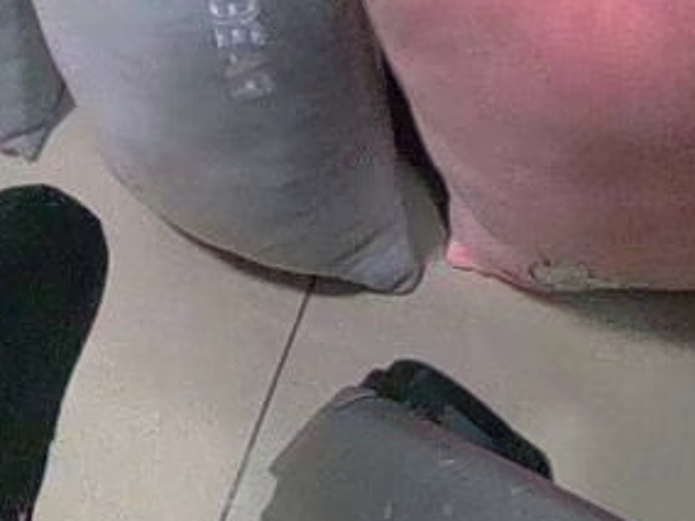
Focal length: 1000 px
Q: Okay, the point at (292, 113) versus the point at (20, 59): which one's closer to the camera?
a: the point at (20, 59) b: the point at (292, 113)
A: b
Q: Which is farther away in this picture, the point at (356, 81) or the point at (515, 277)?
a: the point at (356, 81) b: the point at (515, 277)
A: b
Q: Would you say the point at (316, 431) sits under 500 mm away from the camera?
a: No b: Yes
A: b
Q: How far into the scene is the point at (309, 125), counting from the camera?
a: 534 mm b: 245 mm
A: a
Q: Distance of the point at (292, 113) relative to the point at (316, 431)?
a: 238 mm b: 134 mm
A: a
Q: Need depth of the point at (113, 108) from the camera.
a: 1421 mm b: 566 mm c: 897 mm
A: b
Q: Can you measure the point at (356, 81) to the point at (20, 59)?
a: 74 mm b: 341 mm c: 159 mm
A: b
